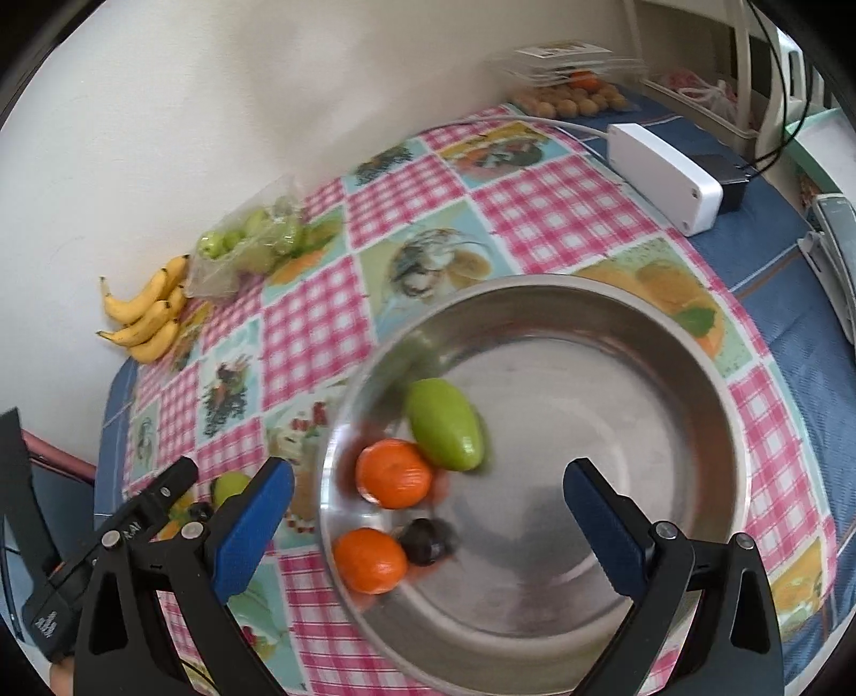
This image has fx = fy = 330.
1. Suppose another picture is butted against this photo's right edge. Is the white box at [664, 174] nearer that shared border than the opposite edge?
yes
2. Suppose you trimmed away the right half of the picture. Would most of the steel bowl at [616, 332] remain?
no
